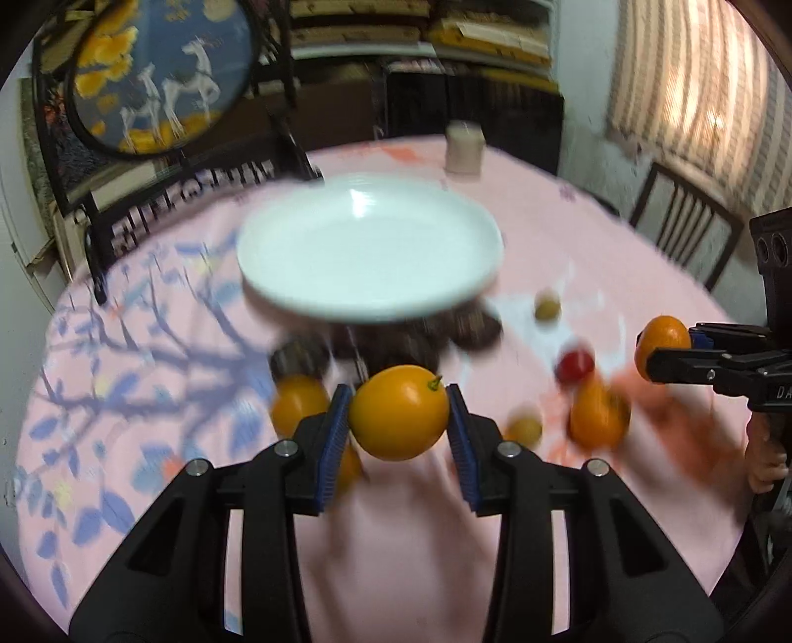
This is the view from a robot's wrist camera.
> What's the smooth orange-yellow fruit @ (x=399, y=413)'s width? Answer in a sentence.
The width across the smooth orange-yellow fruit @ (x=399, y=413) works out to 1.5 inches.
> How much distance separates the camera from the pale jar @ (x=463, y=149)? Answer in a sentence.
In camera coordinates, the pale jar @ (x=463, y=149) has a depth of 17.2 inches.
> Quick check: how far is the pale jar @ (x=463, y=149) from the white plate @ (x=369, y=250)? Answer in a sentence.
The straight-line distance between the pale jar @ (x=463, y=149) and the white plate @ (x=369, y=250) is 11.1 inches.
